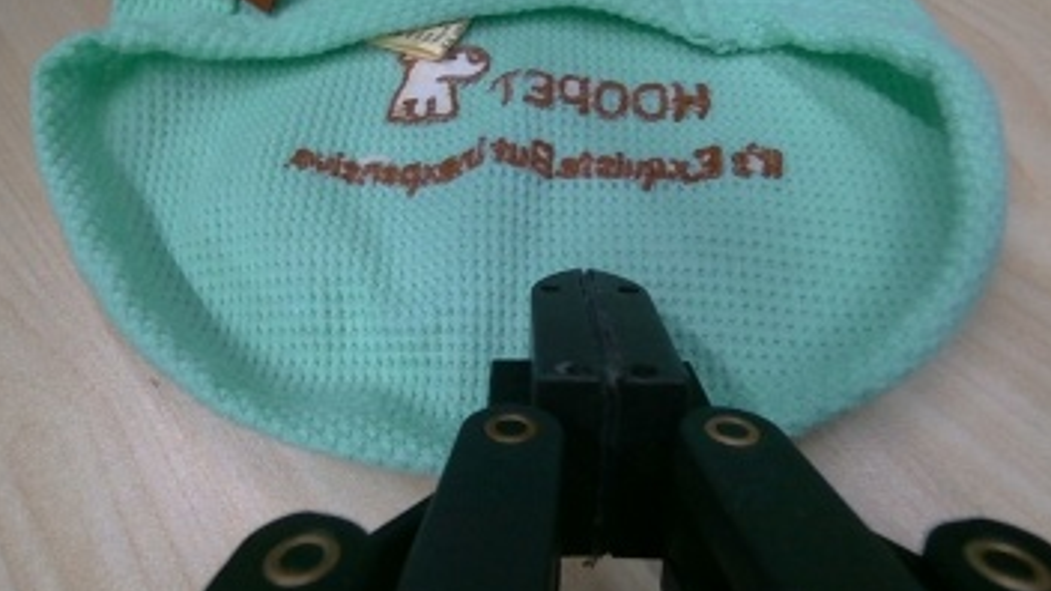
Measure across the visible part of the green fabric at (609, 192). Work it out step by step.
Actual span: about 15.5 cm
Opposite edges: (52, 192), (1001, 192)
Span in the image = 1001 - 52 = 949 px
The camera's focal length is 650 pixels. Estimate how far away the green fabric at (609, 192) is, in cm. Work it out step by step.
Distance from the camera = focal length * actual span / span in the image = 650 * 15.5 / 949 = 10.6 cm
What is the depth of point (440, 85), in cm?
12.3
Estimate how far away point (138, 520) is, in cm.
11.3
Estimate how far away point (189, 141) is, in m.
0.12
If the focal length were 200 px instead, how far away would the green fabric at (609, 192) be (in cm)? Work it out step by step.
Distance from the camera = focal length * actual span / span in the image = 200 * 15.5 / 949 = 3.3 cm
